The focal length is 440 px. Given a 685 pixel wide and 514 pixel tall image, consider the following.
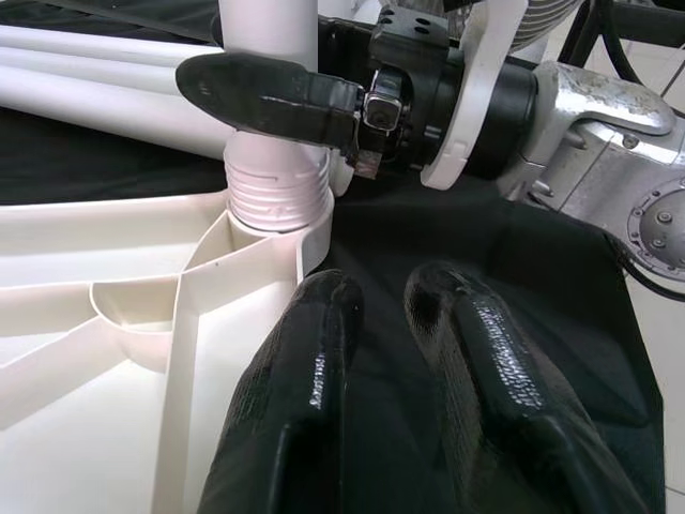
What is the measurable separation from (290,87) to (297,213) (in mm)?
70

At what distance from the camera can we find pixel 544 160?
0.518 feet

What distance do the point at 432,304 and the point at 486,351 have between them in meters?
0.021

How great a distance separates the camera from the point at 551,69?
15.5 centimetres

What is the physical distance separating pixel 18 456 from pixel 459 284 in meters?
0.169

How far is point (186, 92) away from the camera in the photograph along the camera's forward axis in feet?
0.476

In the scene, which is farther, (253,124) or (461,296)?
(253,124)

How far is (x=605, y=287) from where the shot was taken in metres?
0.251

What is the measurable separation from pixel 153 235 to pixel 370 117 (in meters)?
0.145

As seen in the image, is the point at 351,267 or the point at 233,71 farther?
the point at 351,267

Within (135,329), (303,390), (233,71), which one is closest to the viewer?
(303,390)

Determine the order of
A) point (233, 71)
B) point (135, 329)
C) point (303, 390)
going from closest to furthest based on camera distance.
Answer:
point (303, 390), point (233, 71), point (135, 329)

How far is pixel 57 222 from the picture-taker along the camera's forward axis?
0.219 meters

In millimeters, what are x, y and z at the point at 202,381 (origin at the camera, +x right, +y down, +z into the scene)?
(-57, 50, 174)

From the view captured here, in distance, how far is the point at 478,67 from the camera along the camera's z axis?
0.138 metres

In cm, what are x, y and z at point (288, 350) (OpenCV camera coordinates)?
(-0.9, 1.4, 6.7)

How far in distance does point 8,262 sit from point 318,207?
163mm

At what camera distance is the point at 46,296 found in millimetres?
178

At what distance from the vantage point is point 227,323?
195 mm

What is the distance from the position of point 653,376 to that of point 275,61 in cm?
22.7

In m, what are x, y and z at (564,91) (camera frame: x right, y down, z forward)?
(0.074, -0.056, 0.147)

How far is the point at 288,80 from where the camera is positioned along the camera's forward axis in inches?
5.50

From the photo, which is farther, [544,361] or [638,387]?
[638,387]
